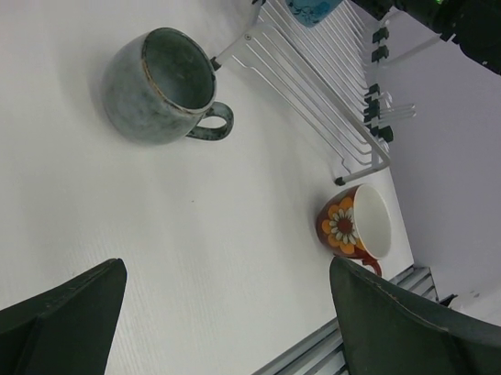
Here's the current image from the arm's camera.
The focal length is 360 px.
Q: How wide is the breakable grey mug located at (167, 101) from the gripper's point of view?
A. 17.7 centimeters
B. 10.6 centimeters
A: B.
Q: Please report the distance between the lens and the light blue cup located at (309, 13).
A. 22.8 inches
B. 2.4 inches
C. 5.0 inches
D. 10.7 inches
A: A.
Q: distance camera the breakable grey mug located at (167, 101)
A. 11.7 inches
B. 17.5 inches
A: A.
